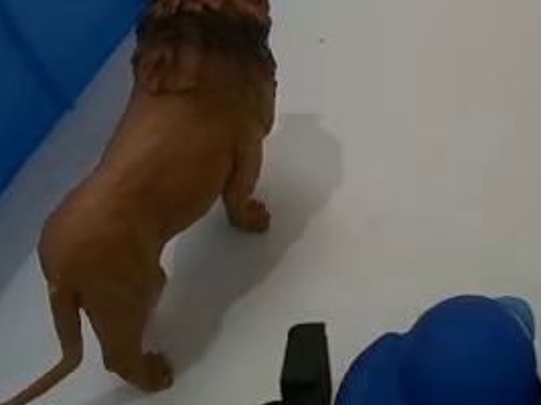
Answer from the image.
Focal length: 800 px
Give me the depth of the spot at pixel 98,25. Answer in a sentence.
From the lens, the spot at pixel 98,25 is about 253 mm away.

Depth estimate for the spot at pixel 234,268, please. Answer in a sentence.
Measured from the camera, the spot at pixel 234,268 is 213 mm away.

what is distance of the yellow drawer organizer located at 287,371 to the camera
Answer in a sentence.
I don't see the yellow drawer organizer anywhere in the frame.

